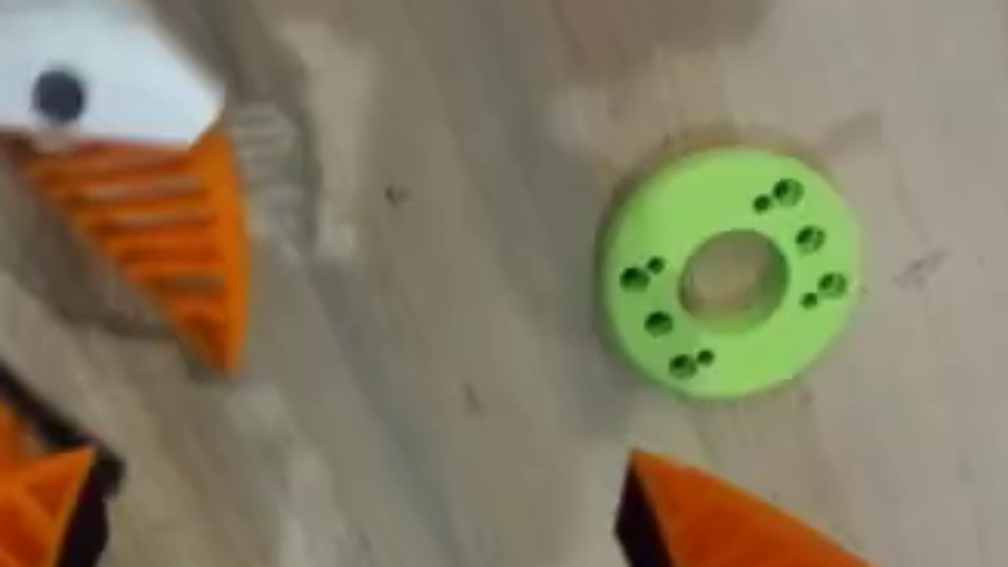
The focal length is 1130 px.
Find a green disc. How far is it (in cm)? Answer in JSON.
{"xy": [716, 192], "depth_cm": 38.2}
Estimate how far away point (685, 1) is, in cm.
37.8
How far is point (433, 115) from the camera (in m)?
0.395
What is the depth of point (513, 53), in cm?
38.6
